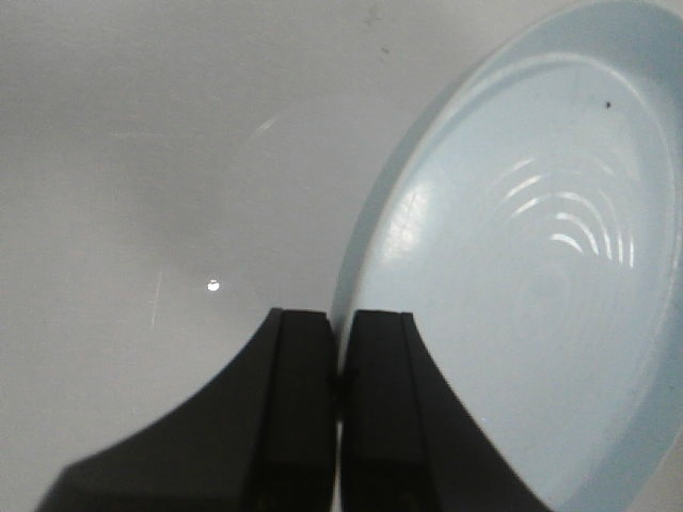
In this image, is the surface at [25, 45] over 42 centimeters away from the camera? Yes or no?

no

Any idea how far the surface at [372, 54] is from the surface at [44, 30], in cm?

That's roughly 13.6 centimeters.

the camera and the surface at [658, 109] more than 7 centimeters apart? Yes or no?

yes

